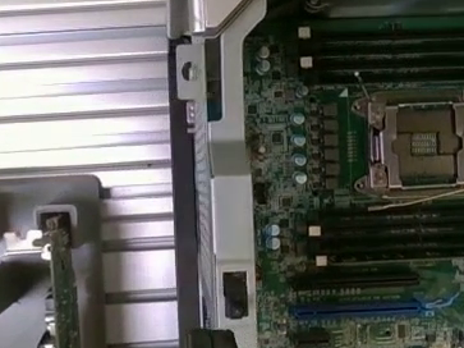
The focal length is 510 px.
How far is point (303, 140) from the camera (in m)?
0.349
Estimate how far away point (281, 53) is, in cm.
35.6
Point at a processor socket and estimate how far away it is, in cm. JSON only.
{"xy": [425, 136], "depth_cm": 35.6}
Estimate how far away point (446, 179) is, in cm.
35.7
